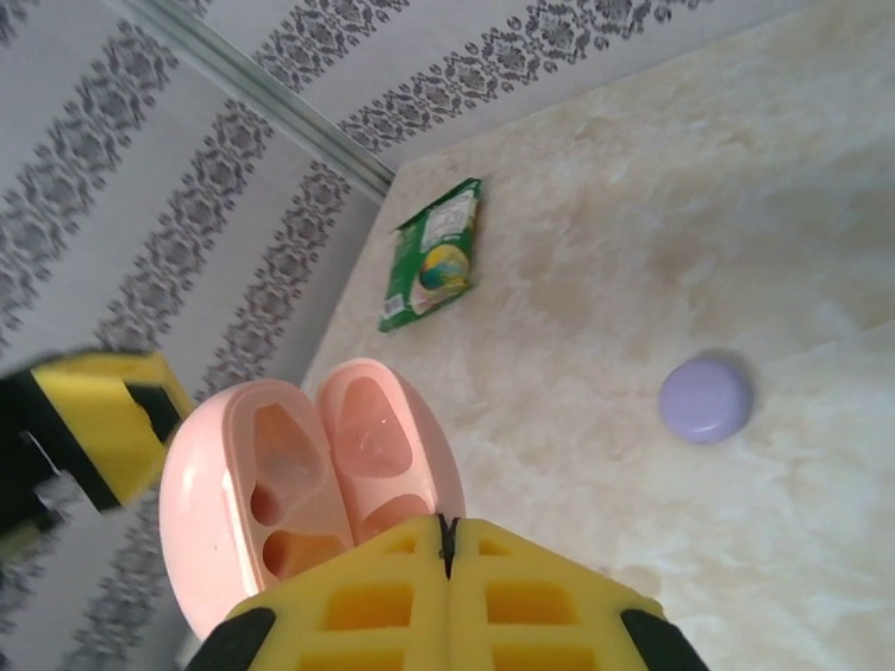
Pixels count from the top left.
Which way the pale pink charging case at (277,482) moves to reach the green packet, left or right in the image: right.
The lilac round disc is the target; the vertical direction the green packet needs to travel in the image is down.
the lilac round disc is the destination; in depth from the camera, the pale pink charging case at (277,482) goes farther
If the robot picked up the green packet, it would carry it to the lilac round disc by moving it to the right in the frame.
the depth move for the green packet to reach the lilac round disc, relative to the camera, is closer
